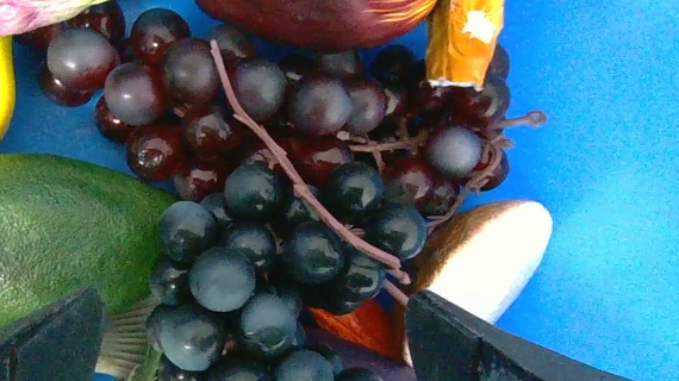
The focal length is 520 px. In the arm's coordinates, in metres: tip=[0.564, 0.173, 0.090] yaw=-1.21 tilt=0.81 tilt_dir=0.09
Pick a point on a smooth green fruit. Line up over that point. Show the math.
Smooth green fruit: at (16, 229)
Where the gripper would land: (252, 300)
Gap right in the picture: about -0.066 m
Gap up in the picture: about 0.021 m
Picture right, in the arm's axes = (cos(yaw), sin(yaw)) = (cos(-1.21), sin(-1.21)) = (0.353, -0.936)
Picture up, in the arm's axes = (-sin(yaw), cos(yaw)) = (0.936, 0.353)
Move = gap right * picture right + gap up * picture up = -0.066 * (0.353, -0.936) + 0.021 * (0.936, 0.353) = (-0.004, 0.069) m
Goal = tip + move = (0.564, 0.173) + (-0.004, 0.069) = (0.560, 0.242) m
Length of the move = sqrt((-0.004)^2 + 0.069^2) = 0.069 m
Lined up to begin with (within 0.02 m)? 0.069 >= 0.02, so no
